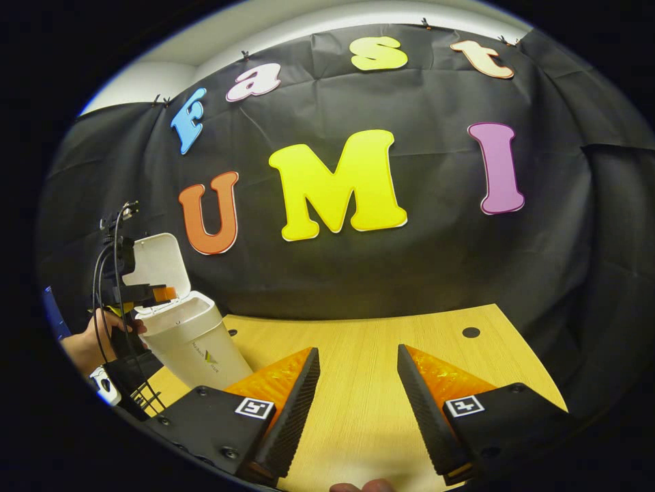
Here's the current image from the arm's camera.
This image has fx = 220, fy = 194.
**Question:** Is the distance from the camera to the spot at column 329, row 300 smaller than the distance from the camera to the spot at column 415, row 253? (yes/no)
**Answer:** no

**Question:** Is the distance from the camera to the bin at column 191, row 337 smaller than the distance from the camera to the wooden table at column 365, row 362? (yes/no)
**Answer:** yes

**Question:** Is the distance from the camera to the spot at column 492, row 264 smaller than the distance from the camera to the spot at column 250, row 303? (yes/no)
**Answer:** yes

